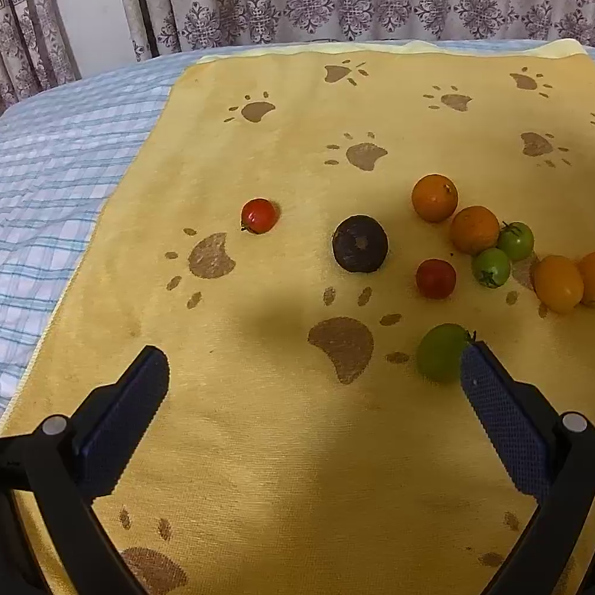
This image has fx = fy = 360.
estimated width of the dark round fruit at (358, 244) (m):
0.04
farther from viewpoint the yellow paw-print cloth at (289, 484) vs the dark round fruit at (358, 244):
dark round fruit
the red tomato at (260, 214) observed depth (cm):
27
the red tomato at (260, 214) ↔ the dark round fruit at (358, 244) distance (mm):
80
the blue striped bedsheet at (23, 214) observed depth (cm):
33
